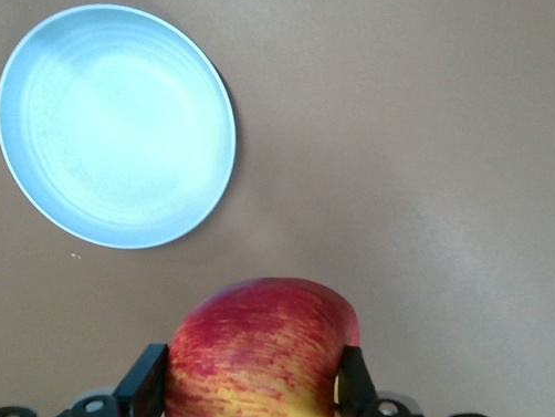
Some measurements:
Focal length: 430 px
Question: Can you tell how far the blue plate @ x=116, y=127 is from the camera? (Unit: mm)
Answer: 378mm

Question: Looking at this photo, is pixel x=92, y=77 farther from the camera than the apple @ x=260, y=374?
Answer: yes

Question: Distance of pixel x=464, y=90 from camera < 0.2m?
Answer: no

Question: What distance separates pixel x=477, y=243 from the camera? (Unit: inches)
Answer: 15.9in

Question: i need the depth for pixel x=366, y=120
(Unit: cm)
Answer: 37.7cm

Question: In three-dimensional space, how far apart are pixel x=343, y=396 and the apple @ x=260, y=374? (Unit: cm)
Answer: 2.9cm

